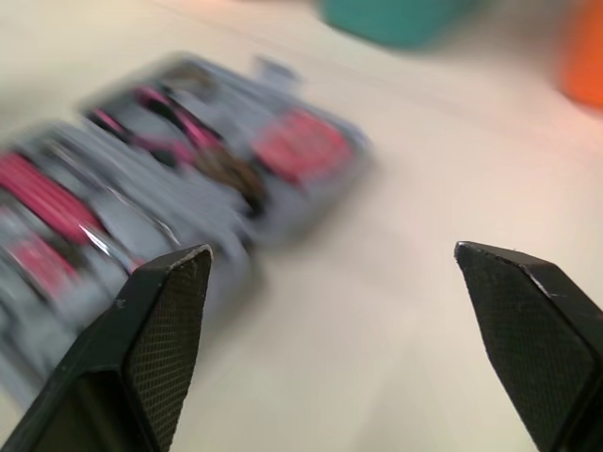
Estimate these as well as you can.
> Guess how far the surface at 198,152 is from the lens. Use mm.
Close to 249 millimetres.
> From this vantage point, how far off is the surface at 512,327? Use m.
Roughly 0.075 metres from the viewpoint.
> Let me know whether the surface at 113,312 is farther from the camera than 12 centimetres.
Nope.
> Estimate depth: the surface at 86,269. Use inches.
7.5 inches.
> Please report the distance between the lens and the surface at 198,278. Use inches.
3.6 inches from the camera.
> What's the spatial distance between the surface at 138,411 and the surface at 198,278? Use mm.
I get 37 millimetres.
